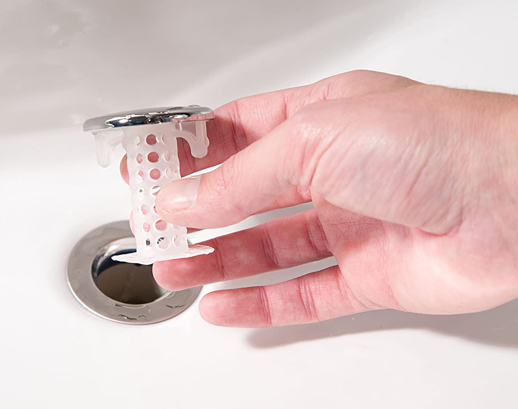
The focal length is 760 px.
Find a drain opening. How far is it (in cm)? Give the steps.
Pixel: (127, 281)
Opposite edges: (92, 268), (163, 294)
Apparent size = sqrt((163 - 92)^2 + (294 - 268)^2) = 76 px
Actual size: about 3.4 cm
Depth = focal length * actual size / apparent size = 760 * 3.4 / 76 = 34.0 cm
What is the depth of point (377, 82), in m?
0.296
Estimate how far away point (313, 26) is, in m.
0.336
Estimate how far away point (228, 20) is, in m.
0.320
